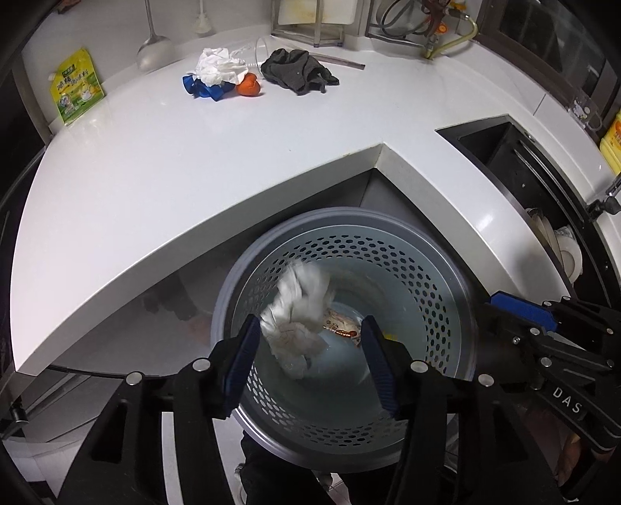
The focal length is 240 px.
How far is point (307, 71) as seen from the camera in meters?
0.221

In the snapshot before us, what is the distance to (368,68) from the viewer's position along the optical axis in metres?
0.321

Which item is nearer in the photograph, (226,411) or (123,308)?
(226,411)

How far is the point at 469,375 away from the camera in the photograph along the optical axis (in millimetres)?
178

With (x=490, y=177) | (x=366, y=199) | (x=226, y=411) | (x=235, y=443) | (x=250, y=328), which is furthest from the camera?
(x=235, y=443)

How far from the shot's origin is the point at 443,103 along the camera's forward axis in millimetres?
288

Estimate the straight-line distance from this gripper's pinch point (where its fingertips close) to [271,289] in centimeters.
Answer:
16.5

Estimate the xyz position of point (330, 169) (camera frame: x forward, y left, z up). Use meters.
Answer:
(0.198, -0.018, 0.079)

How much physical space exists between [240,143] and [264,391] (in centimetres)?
25.9

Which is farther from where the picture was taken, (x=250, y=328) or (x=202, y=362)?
(x=250, y=328)

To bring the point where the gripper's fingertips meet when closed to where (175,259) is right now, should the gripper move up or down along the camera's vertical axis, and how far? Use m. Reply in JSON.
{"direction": "up", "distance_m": 0.035}

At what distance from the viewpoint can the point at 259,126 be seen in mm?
207

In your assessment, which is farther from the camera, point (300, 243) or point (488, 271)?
point (300, 243)

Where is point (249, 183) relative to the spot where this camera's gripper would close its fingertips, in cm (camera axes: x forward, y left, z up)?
(4.1, 4.6, 9.3)

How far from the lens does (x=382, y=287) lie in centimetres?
34.2

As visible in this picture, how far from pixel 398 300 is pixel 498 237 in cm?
18.5

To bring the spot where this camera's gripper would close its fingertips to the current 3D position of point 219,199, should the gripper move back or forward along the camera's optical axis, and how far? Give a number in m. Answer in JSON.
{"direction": "forward", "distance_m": 0.032}

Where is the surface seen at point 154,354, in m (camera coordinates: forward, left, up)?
(0.309, 0.258, -0.156)

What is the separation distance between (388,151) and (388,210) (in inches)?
3.79

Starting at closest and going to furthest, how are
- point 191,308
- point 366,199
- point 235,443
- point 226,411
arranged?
point 226,411 → point 191,308 → point 366,199 → point 235,443

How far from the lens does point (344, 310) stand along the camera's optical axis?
16.79 inches

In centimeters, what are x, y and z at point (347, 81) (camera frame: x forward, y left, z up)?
(27.7, -5.4, 26.3)

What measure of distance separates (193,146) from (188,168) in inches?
1.29

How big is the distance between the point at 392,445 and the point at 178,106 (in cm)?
46.2

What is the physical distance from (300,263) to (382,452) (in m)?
0.233

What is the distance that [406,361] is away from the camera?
8.1cm

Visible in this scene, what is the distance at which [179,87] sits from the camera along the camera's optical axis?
0.267 meters
